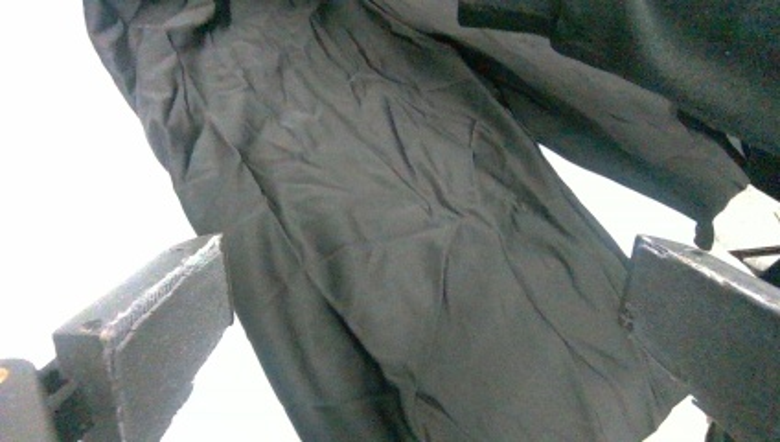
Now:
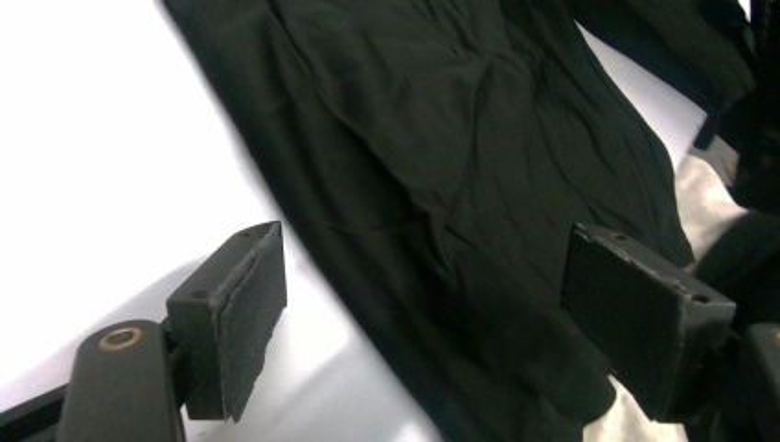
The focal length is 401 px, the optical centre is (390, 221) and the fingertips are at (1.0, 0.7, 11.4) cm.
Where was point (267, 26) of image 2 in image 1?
[265, 221]
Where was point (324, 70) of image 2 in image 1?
[312, 251]
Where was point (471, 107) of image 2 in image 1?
[443, 270]
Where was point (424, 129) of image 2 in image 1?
[399, 300]
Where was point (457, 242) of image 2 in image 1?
[425, 407]
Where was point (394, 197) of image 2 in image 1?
[370, 371]
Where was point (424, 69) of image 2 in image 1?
[399, 236]
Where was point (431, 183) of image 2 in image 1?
[403, 356]
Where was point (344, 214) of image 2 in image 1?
[325, 389]
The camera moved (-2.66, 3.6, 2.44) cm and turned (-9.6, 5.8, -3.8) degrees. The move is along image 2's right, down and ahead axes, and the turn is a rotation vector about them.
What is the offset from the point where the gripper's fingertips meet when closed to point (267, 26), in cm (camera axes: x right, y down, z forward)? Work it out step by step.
Same point in image 1: (265, 221)
Lens distortion: small
Without the rotation = (265, 221) rotated by (9.6, -5.8, 3.8) degrees = (219, 142)
Disparity in y = 142 - 26 = 116 px
Pixels from centre = 142 - 221 = -79 px
Depth = (focal length · move down - pixels from centre · move ahead) / disparity = (401 · 3.6 - (-79) · 2.44) / 116 = (1443.6 - (-192.76)) / 116 = 1636.36 / 116 = 14.1 cm
Right of the camera = (x - centre x) · depth / focal length = (267 - 390) · 14.1 / 401 = -4.3 cm
Down from the camera = (y - centre y) · depth / focal length = (26 - 221) · 14.1 / 401 = -6.9 cm
Offset = (right, down, depth) - fingertips = (-4.3, -6.9, 14.1) - (1.0, 0.7, 11.4) = (-5.3, -7.6, 2.7) cm
Between the fingers? no
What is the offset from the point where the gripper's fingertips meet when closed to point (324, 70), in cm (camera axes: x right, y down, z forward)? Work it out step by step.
Same point in image 1: (312, 251)
Lens distortion: small
Without the rotation = (312, 251) rotated by (9.6, -5.8, 3.8) degrees = (269, 177)
Disparity in y = 177 - 70 = 107 px
Pixels from centre = 177 - 221 = -44 px
Depth = (focal length · move down - pixels from centre · move ahead) / disparity = (401 · 3.6 - (-44) · 2.44) / 107 = (1443.6 - (-107.36)) / 107 = 1550.96 / 107 = 14.5 cm
Right of the camera = (x - centre x) · depth / focal length = (324 - 390) · 14.5 / 401 = -2.4 cm
Down from the camera = (y - centre y) · depth / focal length = (70 - 221) · 14.5 / 401 = -5.5 cm
Offset = (right, down, depth) - fingertips = (-2.4, -5.5, 14.5) - (1.0, 0.7, 11.4) = (-3.4, -6.2, 3.1) cm
Between the fingers? no
